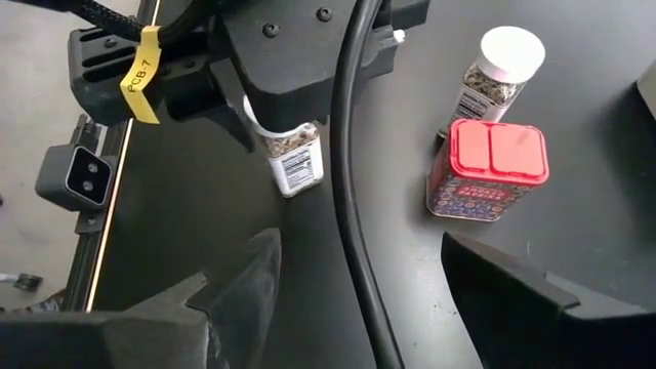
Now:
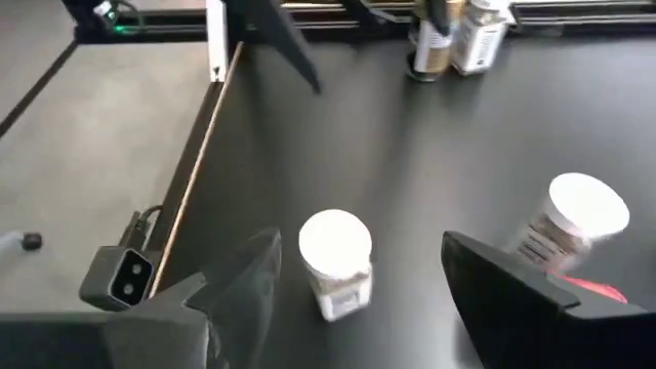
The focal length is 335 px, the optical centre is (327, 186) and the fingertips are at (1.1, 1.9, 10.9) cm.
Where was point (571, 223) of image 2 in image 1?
[498, 70]
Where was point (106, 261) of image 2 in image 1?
[58, 160]
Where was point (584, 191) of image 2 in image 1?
[512, 39]
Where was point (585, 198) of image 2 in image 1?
[512, 46]
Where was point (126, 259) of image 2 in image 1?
[79, 156]
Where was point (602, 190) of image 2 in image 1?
[525, 36]
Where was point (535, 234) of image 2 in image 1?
[468, 90]
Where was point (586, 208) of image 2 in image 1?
[512, 55]
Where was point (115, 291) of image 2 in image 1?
[73, 186]
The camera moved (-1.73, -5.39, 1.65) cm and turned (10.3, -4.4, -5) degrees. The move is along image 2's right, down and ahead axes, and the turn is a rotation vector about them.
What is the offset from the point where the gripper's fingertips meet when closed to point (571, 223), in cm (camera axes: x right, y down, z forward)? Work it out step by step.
In image 1: (498, 70)
Lens distortion: small
Without the rotation = (498, 70) rotated by (-10.3, 4.4, 5) degrees = (531, 147)
Parallax in y = 147 - 223 = -76 px
Pixels from centre = 147 - 186 = -39 px
Depth = (focal length * move down - pixels from centre * move ahead) / parallax = (335 * (-5.39) - (-39) * 1.65) / (-76) = (-1805.65 - (-64.35)) / (-76) = -1741.3 / (-76) = 22.9 cm
Right of the camera ~ 16.9 cm
Down from the camera ~ 2.6 cm
From the fingertips = (right, down, depth) - fingertips = (16.9, 2.6, 22.9) - (1.1, 1.9, 10.9) = (15.8, 0.7, 12.0) cm
If I closed now, would that point be between the fingertips? no
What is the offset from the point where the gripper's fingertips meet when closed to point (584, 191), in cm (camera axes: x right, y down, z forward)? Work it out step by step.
In image 1: (512, 39)
Lens distortion: small
Without the rotation = (512, 39) rotated by (-10.3, 4.4, 5) degrees = (545, 118)
Parallax in y = 118 - 191 = -73 px
Pixels from centre = 118 - 186 = -68 px
Depth = (focal length * move down - pixels from centre * move ahead) / parallax = (335 * (-5.39) - (-68) * 1.65) / (-73) = (-1805.65 - (-112.2)) / (-73) = -1693.45 / (-73) = 23.2 cm
Right of the camera ~ 18.1 cm
Down from the camera ~ 0.3 cm
From the fingertips = (right, down, depth) - fingertips = (18.1, 0.3, 23.2) - (1.1, 1.9, 10.9) = (17.0, -1.6, 12.3) cm
If I closed now, would that point be between the fingertips? no
